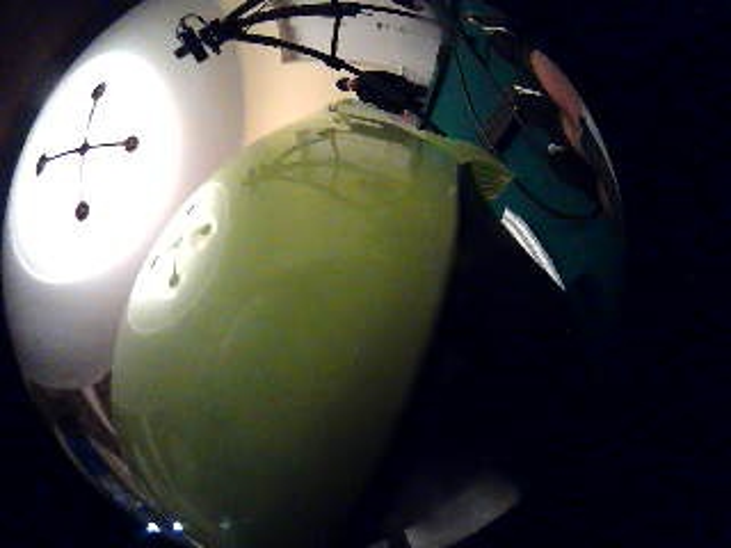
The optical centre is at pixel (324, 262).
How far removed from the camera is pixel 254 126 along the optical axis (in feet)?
9.046

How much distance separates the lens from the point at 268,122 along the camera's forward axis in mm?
2677
